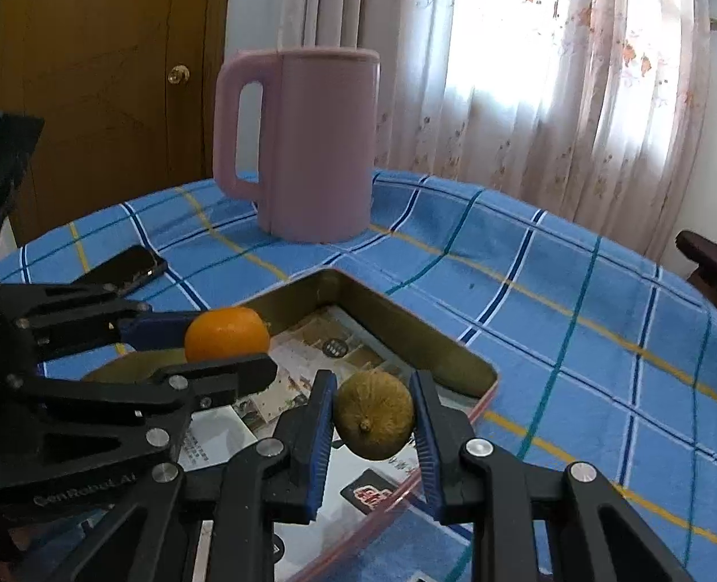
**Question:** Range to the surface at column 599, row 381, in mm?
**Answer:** Roughly 228mm.

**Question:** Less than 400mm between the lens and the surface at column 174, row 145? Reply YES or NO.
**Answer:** NO

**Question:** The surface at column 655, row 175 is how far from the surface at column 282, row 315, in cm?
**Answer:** Around 210.5cm, point to point.

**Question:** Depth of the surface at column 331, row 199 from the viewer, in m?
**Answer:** I'd say 0.366m.

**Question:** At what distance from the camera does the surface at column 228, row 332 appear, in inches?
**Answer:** I'd estimate 5.4in.

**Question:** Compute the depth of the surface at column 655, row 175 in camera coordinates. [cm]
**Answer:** 132.5cm, roughly.

